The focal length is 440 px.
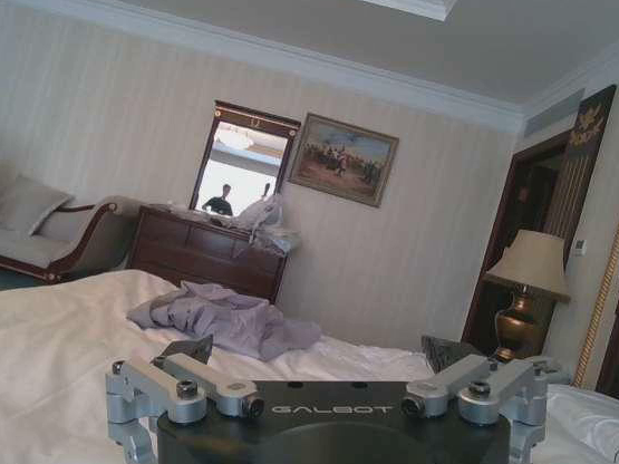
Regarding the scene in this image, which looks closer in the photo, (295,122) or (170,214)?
(170,214)

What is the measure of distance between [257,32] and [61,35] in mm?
1722

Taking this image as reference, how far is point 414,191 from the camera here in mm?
3646

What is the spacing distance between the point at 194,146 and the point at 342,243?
4.899ft

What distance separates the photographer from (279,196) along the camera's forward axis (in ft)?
11.014

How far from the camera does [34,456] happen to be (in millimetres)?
465

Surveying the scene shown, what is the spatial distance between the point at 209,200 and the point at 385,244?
1.509m

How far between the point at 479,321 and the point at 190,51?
10.644 ft

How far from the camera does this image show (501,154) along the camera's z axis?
11.933 feet

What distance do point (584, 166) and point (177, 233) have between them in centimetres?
265.1

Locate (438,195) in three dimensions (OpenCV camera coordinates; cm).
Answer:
(106.4, -29.8, 363.9)

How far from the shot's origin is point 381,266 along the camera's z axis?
11.930 ft

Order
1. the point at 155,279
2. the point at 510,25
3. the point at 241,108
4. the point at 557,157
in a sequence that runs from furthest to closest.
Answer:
the point at 241,108 > the point at 557,157 > the point at 510,25 > the point at 155,279

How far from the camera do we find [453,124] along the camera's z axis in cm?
365.4

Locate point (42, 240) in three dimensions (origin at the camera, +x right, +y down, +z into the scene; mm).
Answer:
(-2067, 64, 3312)

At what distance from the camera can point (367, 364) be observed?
1.497 metres

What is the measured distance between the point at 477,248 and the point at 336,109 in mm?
1633

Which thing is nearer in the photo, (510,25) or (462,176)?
(510,25)

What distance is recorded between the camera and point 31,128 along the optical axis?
3718 millimetres

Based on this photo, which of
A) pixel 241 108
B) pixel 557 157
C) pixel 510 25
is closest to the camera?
pixel 510 25

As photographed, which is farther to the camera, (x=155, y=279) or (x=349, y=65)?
(x=349, y=65)

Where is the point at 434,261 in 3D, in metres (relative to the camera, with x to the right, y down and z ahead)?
(1.027, 0.244, 3.625)

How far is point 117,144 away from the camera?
3.701m
